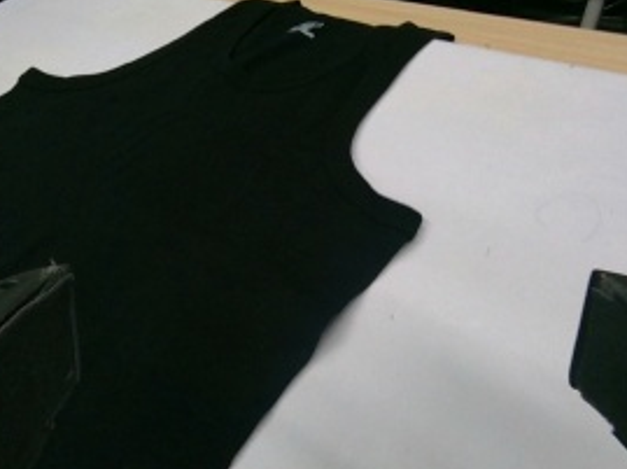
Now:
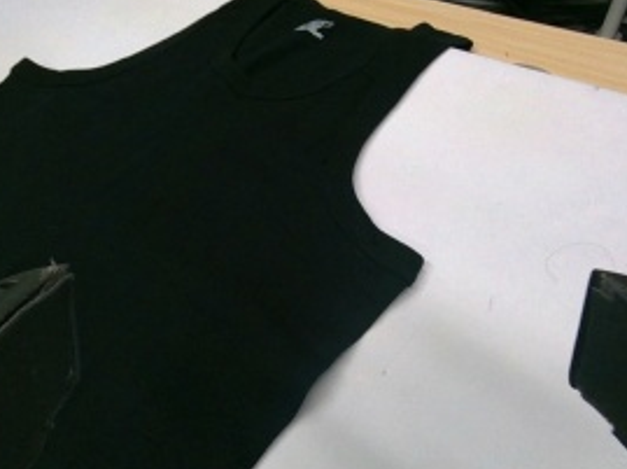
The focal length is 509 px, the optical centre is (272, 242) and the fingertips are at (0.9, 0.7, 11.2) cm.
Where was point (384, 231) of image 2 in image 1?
[383, 194]
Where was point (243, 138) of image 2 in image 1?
[245, 125]
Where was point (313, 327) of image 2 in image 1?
[321, 281]
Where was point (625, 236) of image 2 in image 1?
[609, 187]
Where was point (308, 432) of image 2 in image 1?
[324, 372]
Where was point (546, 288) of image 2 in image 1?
[539, 235]
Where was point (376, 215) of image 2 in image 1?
[374, 181]
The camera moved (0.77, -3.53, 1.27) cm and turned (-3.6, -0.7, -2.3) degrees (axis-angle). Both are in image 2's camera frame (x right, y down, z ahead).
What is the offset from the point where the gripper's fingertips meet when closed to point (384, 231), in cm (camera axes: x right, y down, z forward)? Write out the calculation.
In image 1: (383, 194)
Lens distortion: small
Without the rotation = (383, 194) rotated by (3.6, 0.7, 2.3) degrees = (393, 166)
Parallax in y = 166 - 231 = -65 px
Pixels from centre = 166 - 242 = -76 px
Depth = (focal length * move down - pixels from centre * move ahead) / parallax = (509 * (-3.53) - (-76) * 1.27) / (-65) = (-1796.77 - (-96.52)) / (-65) = -1700.25 / (-65) = 26.2 cm
Right of the camera = (x - centre x) * depth / focal length = (384 - 272) * 26.2 / 509 = 5.8 cm
Down from the camera = (y - centre y) * depth / focal length = (231 - 242) * 26.2 / 509 = -0.6 cm
Offset = (right, down, depth) - fingertips = (5.8, -0.6, 26.2) - (0.9, 0.7, 11.2) = (4.9, -1.3, 15.0) cm
Is that point where the fingertips would close? no
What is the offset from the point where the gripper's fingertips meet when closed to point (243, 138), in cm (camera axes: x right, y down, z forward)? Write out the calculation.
In image 1: (245, 125)
Lens distortion: small
Without the rotation = (245, 125) rotated by (3.6, 0.7, 2.3) degrees = (256, 90)
Parallax in y = 90 - 138 = -48 px
Pixels from centre = 90 - 242 = -152 px
Depth = (focal length * move down - pixels from centre * move ahead) / parallax = (509 * (-3.53) - (-152) * 1.27) / (-48) = (-1796.77 - (-193.04)) / (-48) = -1603.73 / (-48) = 33.4 cm
Right of the camera = (x - centre x) * depth / focal length = (243 - 272) * 33.4 / 509 = -1.9 cm
Down from the camera = (y - centre y) * depth / focal length = (138 - 242) * 33.4 / 509 = -6.8 cm
Offset = (right, down, depth) - fingertips = (-1.9, -6.8, 33.4) - (0.9, 0.7, 11.2) = (-2.8, -7.5, 22.2) cm
Is that point where the fingertips would close? no
